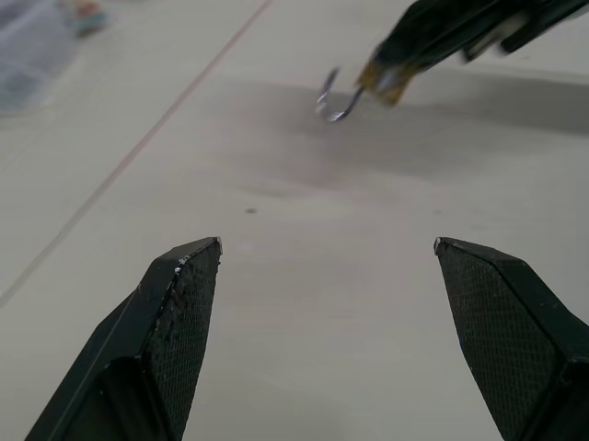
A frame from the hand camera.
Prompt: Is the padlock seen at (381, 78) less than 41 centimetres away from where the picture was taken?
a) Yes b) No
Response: a)

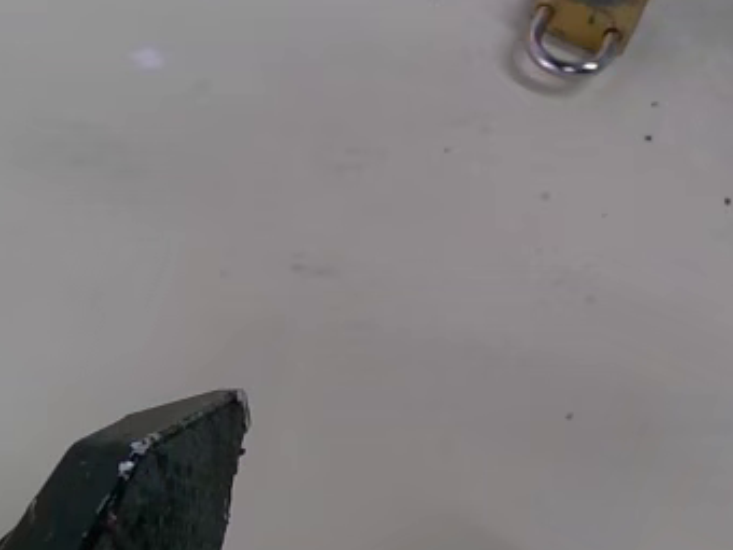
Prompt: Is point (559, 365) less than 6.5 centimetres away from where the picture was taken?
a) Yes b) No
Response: b)

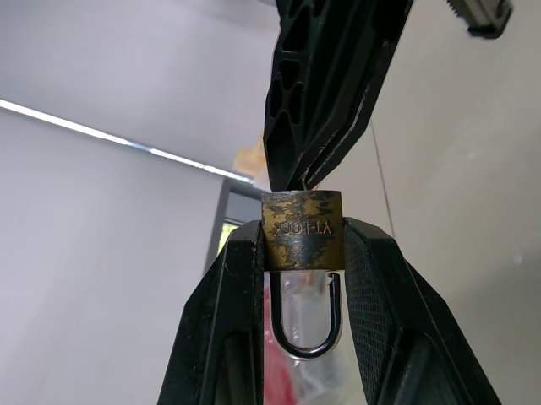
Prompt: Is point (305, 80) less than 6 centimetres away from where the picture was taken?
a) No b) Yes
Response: a)

